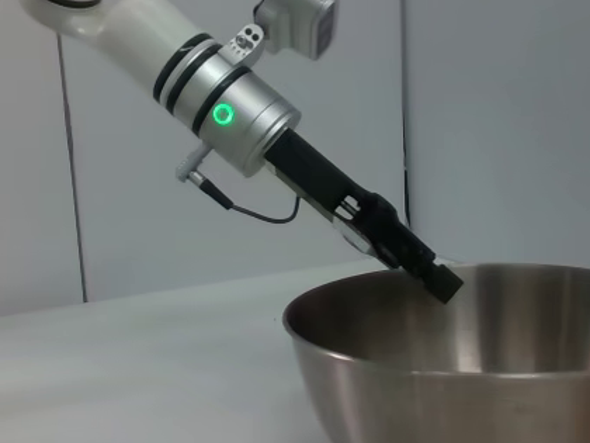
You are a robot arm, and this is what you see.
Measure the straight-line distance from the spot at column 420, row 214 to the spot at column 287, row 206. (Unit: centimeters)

17.7cm.

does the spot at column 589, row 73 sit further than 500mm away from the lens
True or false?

True.

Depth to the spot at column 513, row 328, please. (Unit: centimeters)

53.7cm.

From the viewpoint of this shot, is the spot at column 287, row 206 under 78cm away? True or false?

False.

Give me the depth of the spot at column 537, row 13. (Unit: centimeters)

83.7cm.

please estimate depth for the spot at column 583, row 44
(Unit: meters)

0.793m.

